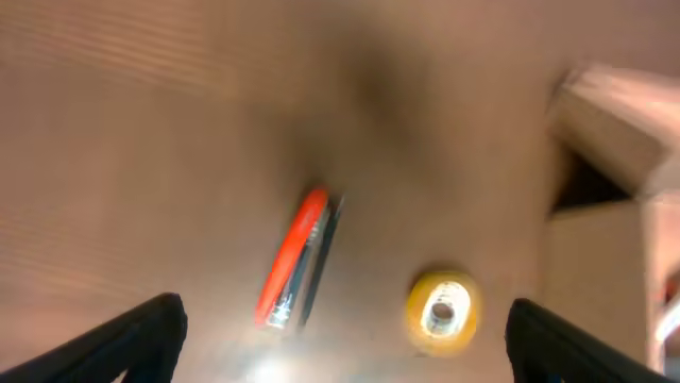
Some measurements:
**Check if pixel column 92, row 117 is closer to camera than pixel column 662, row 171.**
No.

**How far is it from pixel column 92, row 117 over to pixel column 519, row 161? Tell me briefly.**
About 15.0 inches apart.

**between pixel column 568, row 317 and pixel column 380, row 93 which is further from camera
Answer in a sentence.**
That would be pixel column 380, row 93.

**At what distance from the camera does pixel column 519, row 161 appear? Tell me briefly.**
About 12.5 inches.

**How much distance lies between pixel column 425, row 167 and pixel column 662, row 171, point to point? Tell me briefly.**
Approximately 6.2 inches.

